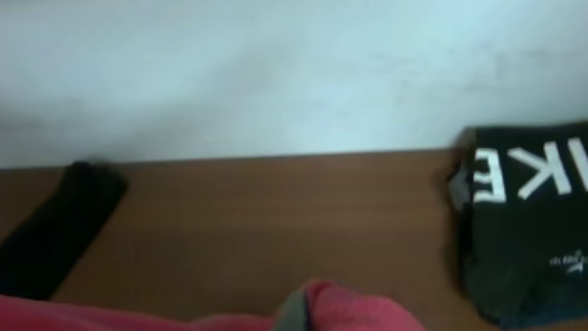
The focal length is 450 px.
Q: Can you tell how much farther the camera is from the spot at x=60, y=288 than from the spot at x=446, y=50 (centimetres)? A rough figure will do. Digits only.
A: 18
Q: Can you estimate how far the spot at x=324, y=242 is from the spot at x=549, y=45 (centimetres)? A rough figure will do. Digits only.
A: 41
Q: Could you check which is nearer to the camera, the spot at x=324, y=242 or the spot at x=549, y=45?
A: spot at x=549, y=45
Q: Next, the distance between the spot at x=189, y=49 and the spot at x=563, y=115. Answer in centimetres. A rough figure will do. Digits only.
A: 56
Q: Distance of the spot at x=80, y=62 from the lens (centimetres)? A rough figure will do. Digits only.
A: 70
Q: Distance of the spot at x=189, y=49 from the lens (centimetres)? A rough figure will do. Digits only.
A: 65
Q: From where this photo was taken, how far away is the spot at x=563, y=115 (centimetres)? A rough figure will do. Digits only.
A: 65
